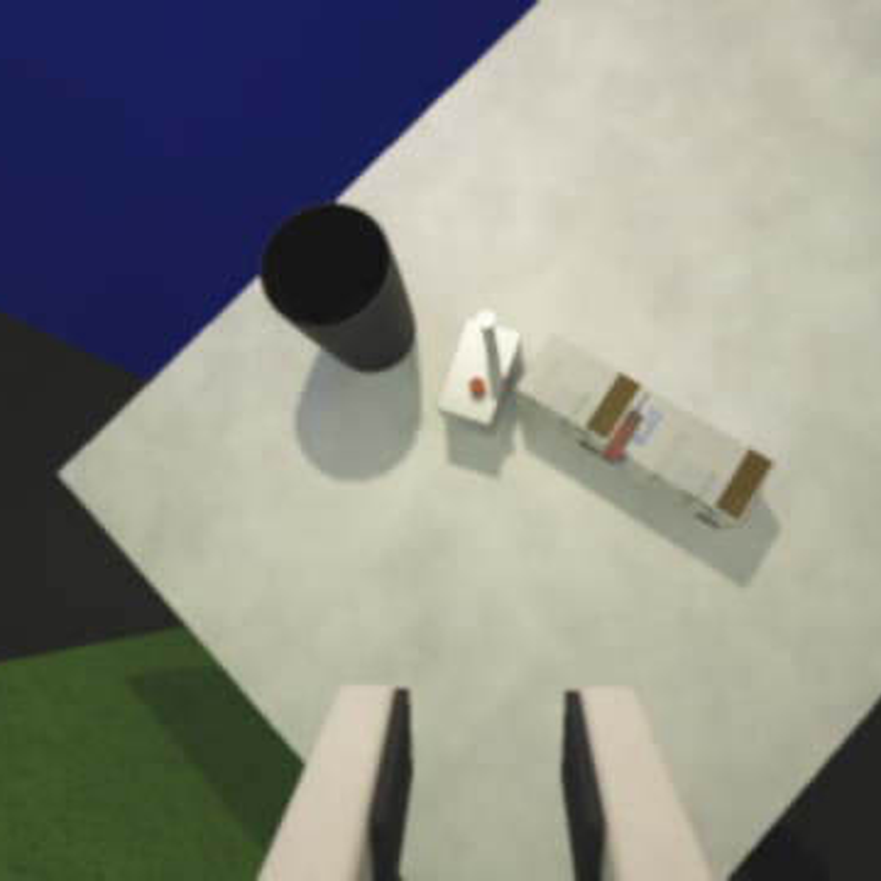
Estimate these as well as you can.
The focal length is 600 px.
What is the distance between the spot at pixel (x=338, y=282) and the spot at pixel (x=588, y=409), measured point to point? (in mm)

205 mm.

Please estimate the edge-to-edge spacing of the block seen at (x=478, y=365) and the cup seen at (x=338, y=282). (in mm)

40 mm.

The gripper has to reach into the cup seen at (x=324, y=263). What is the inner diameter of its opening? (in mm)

78 mm.

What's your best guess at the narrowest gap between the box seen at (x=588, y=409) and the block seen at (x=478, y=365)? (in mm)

9 mm.

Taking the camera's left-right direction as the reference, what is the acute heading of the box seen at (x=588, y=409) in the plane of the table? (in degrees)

34 deg.

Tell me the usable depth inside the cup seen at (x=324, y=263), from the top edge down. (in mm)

103 mm.

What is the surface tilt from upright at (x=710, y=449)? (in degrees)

90 deg.

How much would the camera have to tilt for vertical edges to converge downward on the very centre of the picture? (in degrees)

14 deg.

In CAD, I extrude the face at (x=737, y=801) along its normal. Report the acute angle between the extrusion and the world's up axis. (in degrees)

0 deg.

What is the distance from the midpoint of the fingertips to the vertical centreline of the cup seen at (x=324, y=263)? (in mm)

225 mm.

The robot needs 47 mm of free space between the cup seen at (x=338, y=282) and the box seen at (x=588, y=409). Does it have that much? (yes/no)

Yes.

